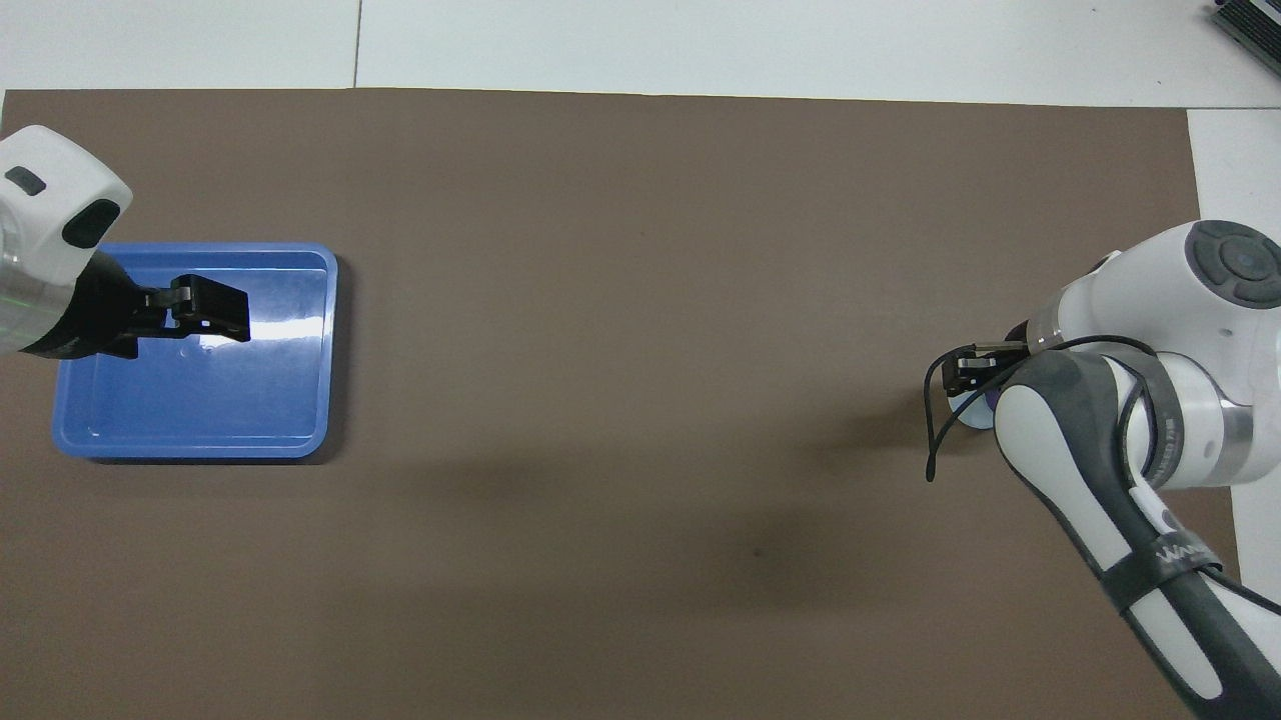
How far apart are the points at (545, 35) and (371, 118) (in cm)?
26.2
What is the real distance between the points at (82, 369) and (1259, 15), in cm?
158.7
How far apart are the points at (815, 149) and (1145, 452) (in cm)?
60.7
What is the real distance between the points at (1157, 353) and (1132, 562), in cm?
15.7
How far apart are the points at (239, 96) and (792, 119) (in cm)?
75.1
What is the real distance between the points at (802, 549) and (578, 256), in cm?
46.9
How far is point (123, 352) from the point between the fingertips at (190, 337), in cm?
4.7
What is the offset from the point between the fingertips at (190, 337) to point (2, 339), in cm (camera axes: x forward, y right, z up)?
-19.0, 2.2, -0.7
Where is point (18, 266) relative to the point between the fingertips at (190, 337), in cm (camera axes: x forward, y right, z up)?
-20.4, 4.4, 3.0
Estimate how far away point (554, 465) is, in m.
0.862
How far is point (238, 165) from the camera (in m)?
0.917
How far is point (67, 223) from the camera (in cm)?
37.3
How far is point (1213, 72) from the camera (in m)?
0.945
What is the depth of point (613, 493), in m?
0.859
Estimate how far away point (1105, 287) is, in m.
0.508
